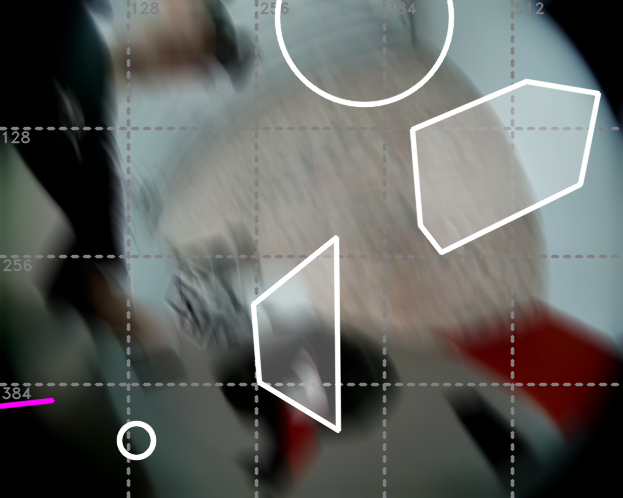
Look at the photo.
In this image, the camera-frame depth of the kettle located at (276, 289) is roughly 10.9 inches.
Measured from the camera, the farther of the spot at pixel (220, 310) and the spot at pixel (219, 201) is the spot at pixel (219, 201).
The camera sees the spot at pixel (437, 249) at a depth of 17.3 inches.
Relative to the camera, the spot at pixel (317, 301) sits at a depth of 25.0 inches.
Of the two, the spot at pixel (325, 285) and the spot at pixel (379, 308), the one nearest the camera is the spot at pixel (379, 308).
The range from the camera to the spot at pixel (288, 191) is 27.4 inches.
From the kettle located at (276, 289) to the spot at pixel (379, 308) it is 17.6 inches.
